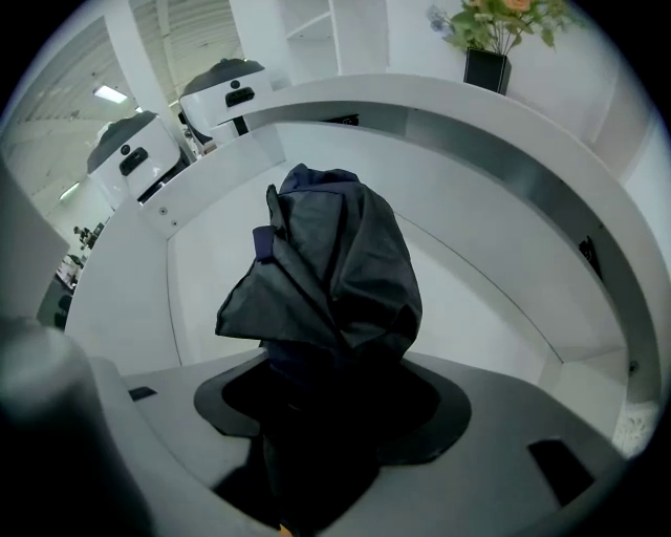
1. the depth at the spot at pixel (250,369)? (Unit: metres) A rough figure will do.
approximately 0.07 m
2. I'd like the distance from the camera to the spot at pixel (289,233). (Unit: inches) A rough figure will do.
approximately 3 in
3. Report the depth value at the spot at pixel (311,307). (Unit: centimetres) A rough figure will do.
approximately 7 cm
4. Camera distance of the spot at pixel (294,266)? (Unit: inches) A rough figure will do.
approximately 3 in
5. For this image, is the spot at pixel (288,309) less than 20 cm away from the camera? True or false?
true
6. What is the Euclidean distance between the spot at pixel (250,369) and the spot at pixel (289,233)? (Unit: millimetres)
approximately 74 mm
